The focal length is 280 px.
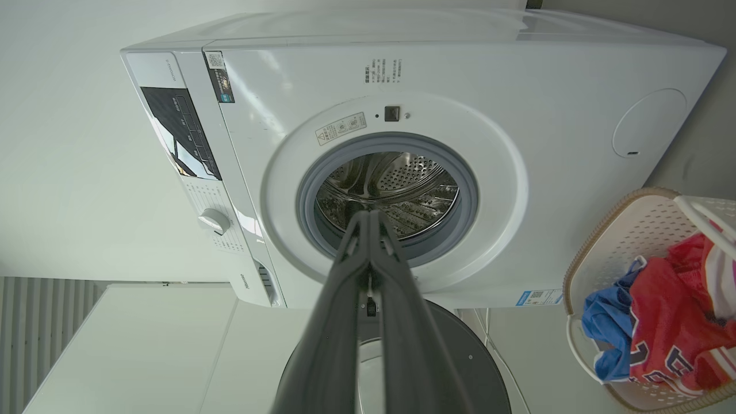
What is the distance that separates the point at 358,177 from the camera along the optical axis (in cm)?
88.3

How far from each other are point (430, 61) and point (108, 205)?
4.968 ft

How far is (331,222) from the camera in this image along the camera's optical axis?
65.0 cm

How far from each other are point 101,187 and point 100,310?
69.2 cm

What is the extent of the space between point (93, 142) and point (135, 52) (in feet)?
3.318

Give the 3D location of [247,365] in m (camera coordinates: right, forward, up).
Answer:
(-0.483, 1.164, -0.666)

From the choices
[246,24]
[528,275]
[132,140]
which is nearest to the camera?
[246,24]

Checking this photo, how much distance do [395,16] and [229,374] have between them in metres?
1.358

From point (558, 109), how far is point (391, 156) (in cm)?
48.8

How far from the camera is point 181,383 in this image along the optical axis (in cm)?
111.1

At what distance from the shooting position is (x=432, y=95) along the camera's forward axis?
387 millimetres

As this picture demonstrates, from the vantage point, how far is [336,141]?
45.0 cm

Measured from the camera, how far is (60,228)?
1.329 metres

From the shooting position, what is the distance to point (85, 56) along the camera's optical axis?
2.870 feet

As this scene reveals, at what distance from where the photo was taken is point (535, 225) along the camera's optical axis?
1.780ft

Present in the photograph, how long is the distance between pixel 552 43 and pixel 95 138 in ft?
4.700

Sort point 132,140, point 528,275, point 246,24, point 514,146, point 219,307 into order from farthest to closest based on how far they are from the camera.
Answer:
1. point 219,307
2. point 132,140
3. point 528,275
4. point 246,24
5. point 514,146

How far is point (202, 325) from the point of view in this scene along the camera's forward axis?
1.327 metres

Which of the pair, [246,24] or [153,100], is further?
[246,24]

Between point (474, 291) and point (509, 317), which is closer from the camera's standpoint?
point (474, 291)

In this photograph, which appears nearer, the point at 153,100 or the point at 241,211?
the point at 153,100

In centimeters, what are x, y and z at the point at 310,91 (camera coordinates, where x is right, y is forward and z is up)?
(-7.3, 38.0, 15.2)

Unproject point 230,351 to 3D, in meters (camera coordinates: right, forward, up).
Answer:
(-0.581, 1.220, -0.633)
